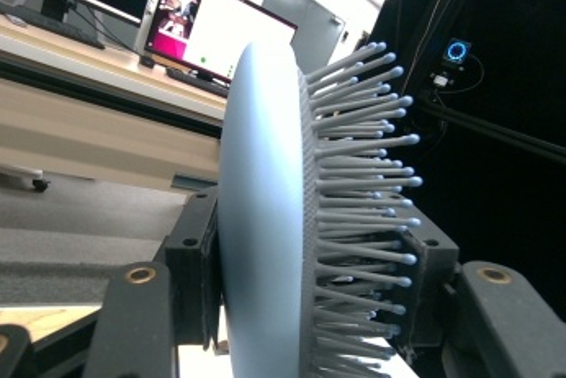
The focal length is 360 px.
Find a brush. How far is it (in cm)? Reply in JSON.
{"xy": [309, 225], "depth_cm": 7.9}
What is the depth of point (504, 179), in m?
1.102
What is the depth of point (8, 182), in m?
1.653
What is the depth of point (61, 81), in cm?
82.3
